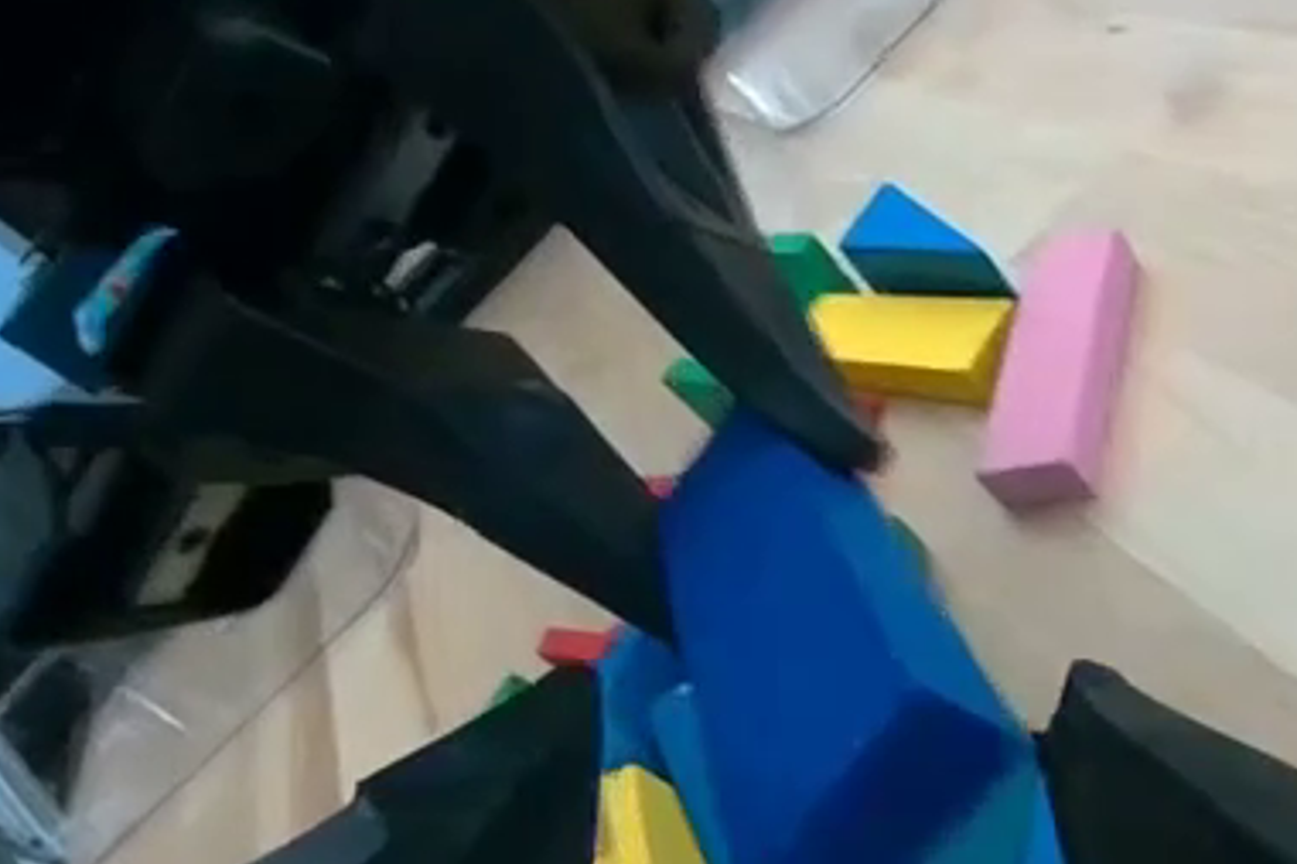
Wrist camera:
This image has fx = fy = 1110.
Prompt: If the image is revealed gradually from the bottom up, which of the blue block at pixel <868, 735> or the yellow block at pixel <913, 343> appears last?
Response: the yellow block

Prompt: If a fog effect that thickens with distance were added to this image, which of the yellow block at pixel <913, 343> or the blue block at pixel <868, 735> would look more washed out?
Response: the yellow block

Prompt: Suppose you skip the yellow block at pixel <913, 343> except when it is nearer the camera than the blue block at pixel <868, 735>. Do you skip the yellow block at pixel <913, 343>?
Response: yes

